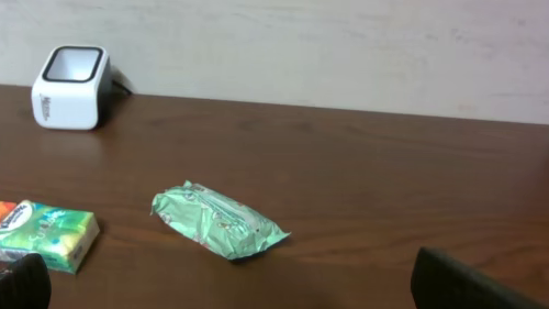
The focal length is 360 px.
From the wrist camera view, is the green packet at (213, 220) on the gripper's left side?
1: No 2: Yes
-> 2
Checking: how far is the green packet at (213, 220) from my camera right now?
1: 12.1 inches 2: 8.4 inches 3: 5.8 inches
-> 1
